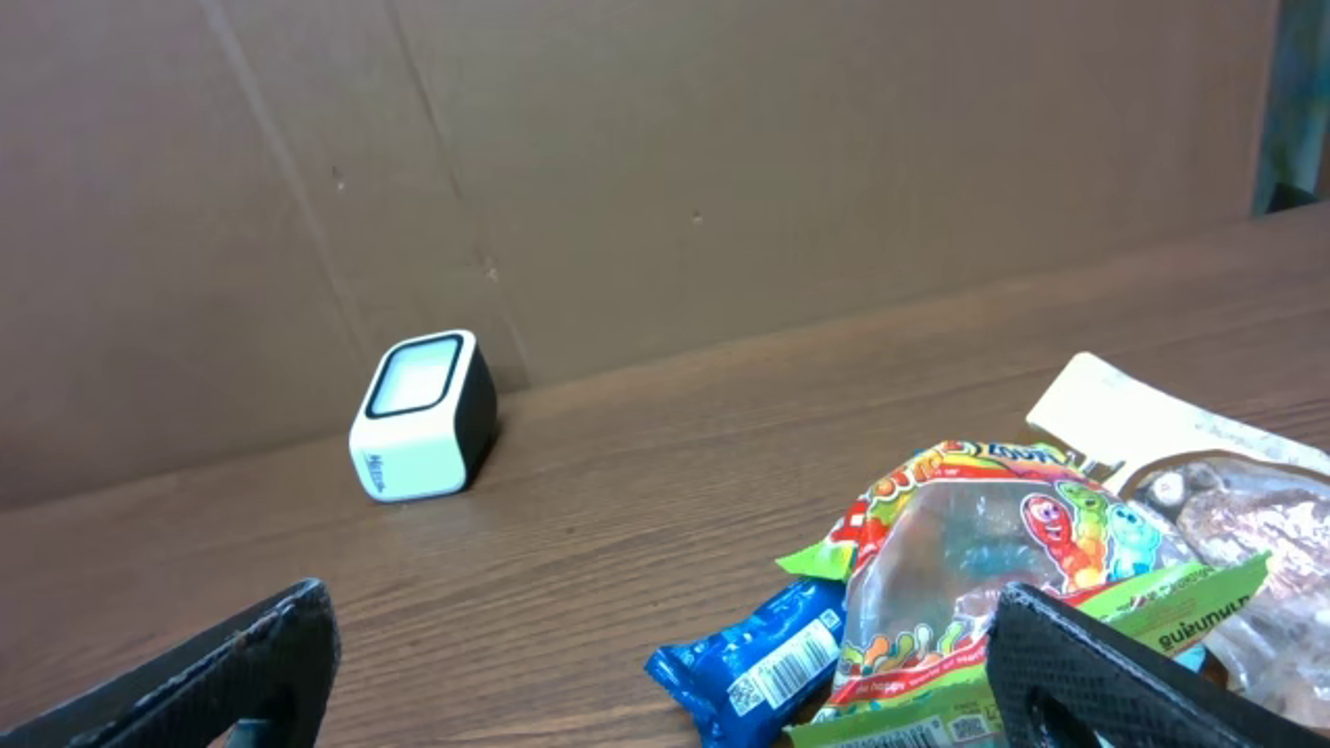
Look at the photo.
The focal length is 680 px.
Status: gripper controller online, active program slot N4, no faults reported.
(1) Camera-to-gummy-worm bag at 977,562 range?
Solution: 24 centimeters
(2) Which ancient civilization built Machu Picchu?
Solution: The Inca
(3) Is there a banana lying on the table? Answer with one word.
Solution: No
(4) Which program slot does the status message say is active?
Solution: Slot N4
(5) Give me the depth of the item at 420,418.
Solution: 50 centimeters
(6) Give me the width of the item at 420,418, please.
Solution: 11 centimeters
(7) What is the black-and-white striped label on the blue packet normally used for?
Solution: Scanning at a checkout
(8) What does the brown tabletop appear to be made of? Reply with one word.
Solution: Wood
